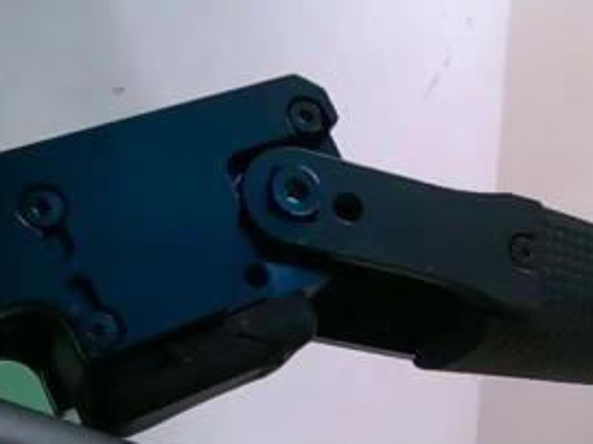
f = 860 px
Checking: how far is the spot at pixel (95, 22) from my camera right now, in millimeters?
It's roughly 298 millimeters from the lens.
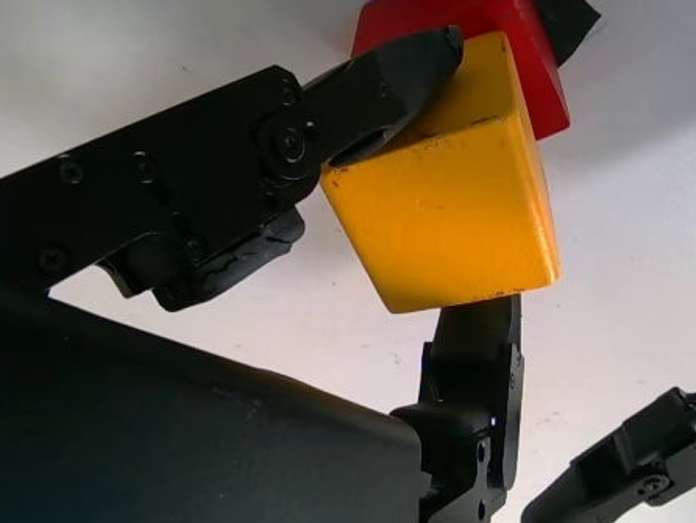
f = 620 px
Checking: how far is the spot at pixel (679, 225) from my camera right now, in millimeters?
It's roughly 259 millimeters from the lens.
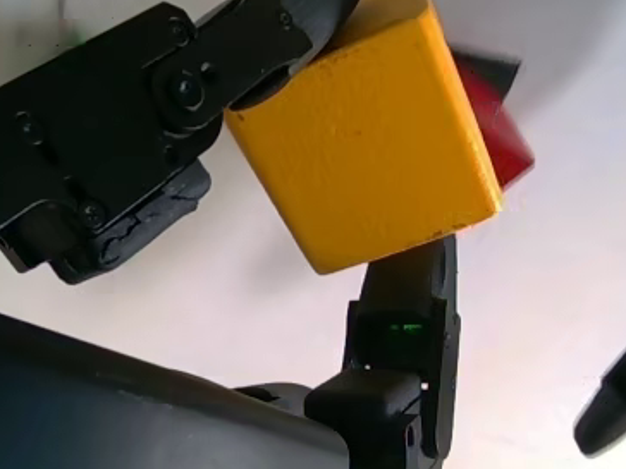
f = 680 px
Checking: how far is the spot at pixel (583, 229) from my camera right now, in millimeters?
It's roughly 393 millimeters from the lens.
